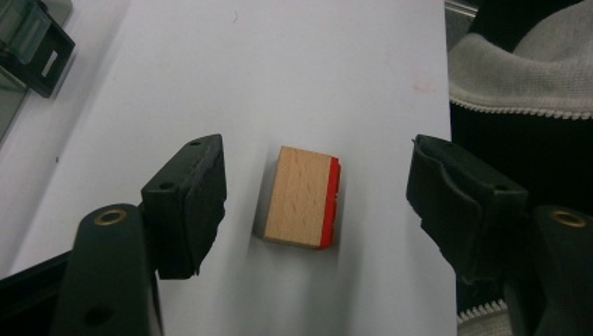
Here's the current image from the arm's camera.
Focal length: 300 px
Quick one: the spot at pixel <354, 283> nearer the lens than the spot at pixel <244, 59>? Yes or no? Answer: yes
Quick one: the spot at pixel <455, 93> nearer the lens than the spot at pixel <35, 259>? Yes or no? Answer: no
Quick one: the spot at pixel <136, 235> nearer the lens than the spot at pixel <72, 25>? Yes or no? Answer: yes
If you stretched a string from the spot at pixel <136, 235> straight to the spot at pixel <455, 93>, how long would it be? (in mm) Answer: 201
Give the depth of the spot at pixel <241, 97> relative to the camera. (in mm) Answer: 141
Could you tell me how far apart the spot at pixel <241, 97> and the spot at pixel <244, 59> really are? (in mm) Answer: 21
